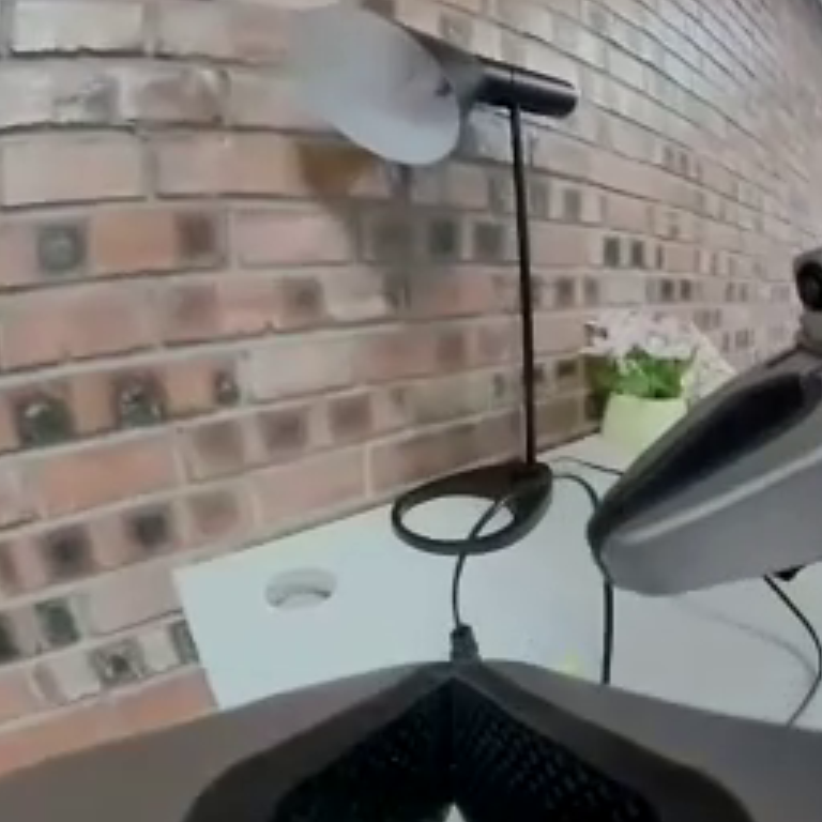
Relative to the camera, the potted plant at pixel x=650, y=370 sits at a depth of 631 millimetres.
